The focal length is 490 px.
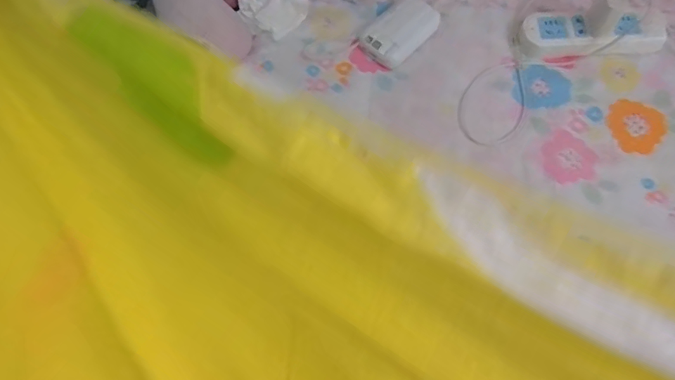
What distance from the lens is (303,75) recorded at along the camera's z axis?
0.615m

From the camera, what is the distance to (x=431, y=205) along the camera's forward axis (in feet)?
0.735

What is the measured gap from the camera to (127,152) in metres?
0.297

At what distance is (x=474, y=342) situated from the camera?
0.253 meters

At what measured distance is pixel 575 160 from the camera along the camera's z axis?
0.532 meters

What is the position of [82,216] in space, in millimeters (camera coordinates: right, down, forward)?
(-152, 16, 308)

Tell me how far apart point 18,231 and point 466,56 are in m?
0.494

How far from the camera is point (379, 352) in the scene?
277mm

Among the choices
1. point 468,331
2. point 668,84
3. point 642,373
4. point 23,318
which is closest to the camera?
point 642,373

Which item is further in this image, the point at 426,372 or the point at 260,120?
the point at 426,372

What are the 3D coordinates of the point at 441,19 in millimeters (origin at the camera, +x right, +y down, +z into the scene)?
(135, -221, 620)

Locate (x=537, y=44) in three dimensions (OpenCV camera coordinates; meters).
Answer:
(0.248, -0.180, 0.586)

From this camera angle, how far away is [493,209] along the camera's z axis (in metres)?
0.222

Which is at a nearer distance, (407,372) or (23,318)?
(407,372)

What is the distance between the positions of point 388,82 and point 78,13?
1.288 ft

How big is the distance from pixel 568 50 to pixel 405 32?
0.663ft

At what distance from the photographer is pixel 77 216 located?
307mm

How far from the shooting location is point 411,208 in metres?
0.225

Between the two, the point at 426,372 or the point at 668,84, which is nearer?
the point at 426,372

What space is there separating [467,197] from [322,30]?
47.8 cm

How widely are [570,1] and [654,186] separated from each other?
262 millimetres

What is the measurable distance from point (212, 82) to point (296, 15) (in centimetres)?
42.1

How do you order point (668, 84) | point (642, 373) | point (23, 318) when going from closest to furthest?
point (642, 373) → point (23, 318) → point (668, 84)
